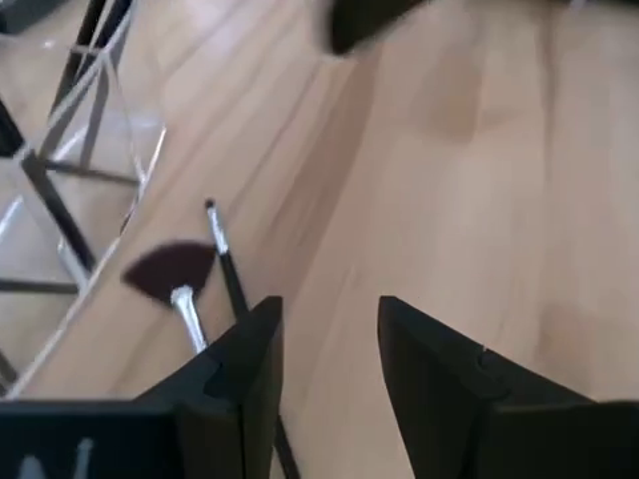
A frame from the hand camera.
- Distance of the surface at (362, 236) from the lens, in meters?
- 0.227 m.
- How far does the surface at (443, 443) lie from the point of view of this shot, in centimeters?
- 7.2 cm.
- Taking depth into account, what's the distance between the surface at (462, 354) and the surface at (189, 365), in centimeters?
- 4.6 cm.
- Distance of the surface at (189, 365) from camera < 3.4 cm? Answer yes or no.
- No.
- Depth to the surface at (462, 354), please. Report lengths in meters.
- 0.074 m.
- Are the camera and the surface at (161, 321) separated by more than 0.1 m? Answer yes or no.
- Yes.
